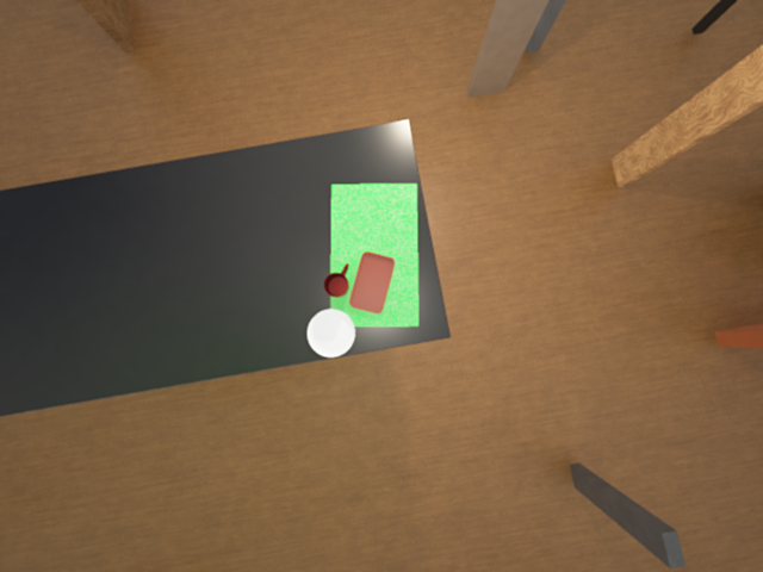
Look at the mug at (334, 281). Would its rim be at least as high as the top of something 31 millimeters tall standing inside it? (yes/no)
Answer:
yes
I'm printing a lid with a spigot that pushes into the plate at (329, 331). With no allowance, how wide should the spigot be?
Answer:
approximately 134 millimeters
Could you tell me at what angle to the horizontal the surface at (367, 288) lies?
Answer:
approximately 0°
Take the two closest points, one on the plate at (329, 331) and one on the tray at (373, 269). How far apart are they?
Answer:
approximately 27 millimeters
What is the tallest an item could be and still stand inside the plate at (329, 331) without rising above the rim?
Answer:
approximately 10 millimeters
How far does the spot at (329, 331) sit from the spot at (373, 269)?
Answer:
approximately 223 millimeters
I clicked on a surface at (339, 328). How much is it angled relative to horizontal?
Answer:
approximately 0°
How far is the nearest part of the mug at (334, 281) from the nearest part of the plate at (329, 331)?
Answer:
approximately 36 millimeters
